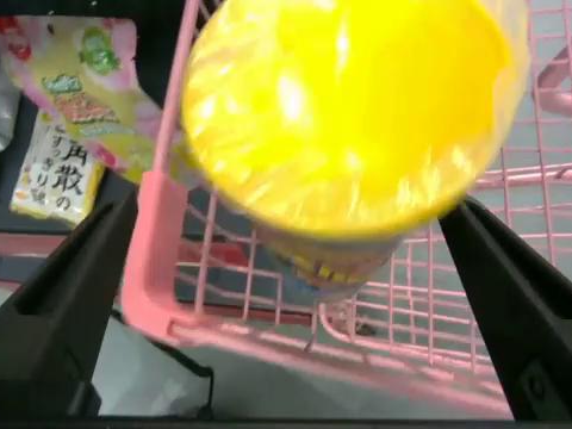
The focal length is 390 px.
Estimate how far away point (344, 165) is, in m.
0.08
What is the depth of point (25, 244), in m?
0.53
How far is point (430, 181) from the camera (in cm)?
7.4
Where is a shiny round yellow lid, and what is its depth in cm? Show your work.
Position in the image: (344, 107)
Endpoints: (181, 119), (513, 119)
Span in the image = 513 - 181 = 332 px
Actual span ≈ 6.7 cm
Depth = focal length · actual span / span in the image = 390 · 6.7 / 332 = 7.9 cm
